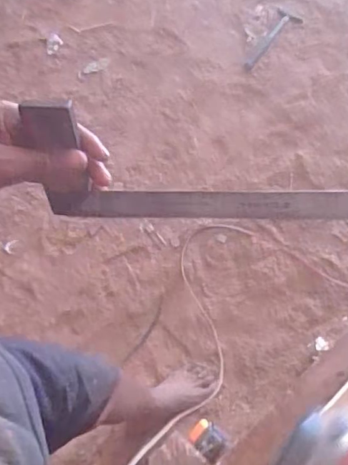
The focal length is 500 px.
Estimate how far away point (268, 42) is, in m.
1.575
